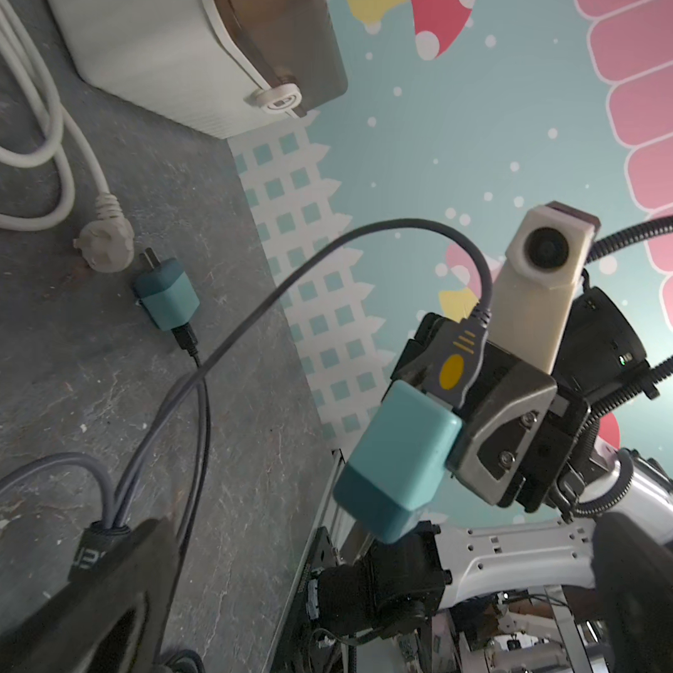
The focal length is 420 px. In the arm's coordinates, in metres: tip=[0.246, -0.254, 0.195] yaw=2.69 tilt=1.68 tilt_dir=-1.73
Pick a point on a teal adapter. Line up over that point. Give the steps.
Teal adapter: pixel (391, 477)
Spot straight below the gripper: left of the image
Error right in the image ≈ 0.012 m
Error up in the image ≈ 0.045 m
Image right, in the arm's axes = (cos(yaw), sin(yaw)) = (cos(2.69), sin(2.69)) = (-0.900, 0.436)
Image up, in the arm's axes = (-sin(yaw), cos(yaw)) = (-0.436, -0.900)
Move = error right × image right + error up × image up = 0.012 × (-0.900, 0.436) + 0.045 × (-0.436, -0.900) = (-0.030, -0.035) m
Goal = tip + move = (0.246, -0.254) + (-0.030, -0.035) = (0.216, -0.289) m
Distance to move = √((-0.030)² + (-0.035)²) = 0.046 m
Lined up before the move (within 0.02 m)? 0.046 ≥ 0.02, so no
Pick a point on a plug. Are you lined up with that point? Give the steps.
Plug: pixel (166, 294)
Spot straight below the gripper: left of the image
Error right in the image ≈ -0.078 m (measured in the arm's xy plane; from this camera angle, the point appears right of the landing spot)
Error up in the image ≈ 0.250 m
Image right, in the arm's axes = (cos(yaw), sin(yaw)) = (cos(2.69), sin(2.69)) = (-0.900, 0.436)
Image up, in the arm's axes = (-sin(yaw), cos(yaw)) = (-0.436, -0.900)
Move = error right × image right + error up × image up = -0.078 × (-0.900, 0.436) + 0.250 × (-0.436, -0.900) = (-0.039, -0.259) m
Goal = tip + move = (0.246, -0.254) + (-0.039, -0.259) = (0.207, -0.513) m
Distance to move = √((-0.039)² + (-0.259)²) = 0.262 m
Lined up (within 0.02 m)? 0.262 ≥ 0.02, so no
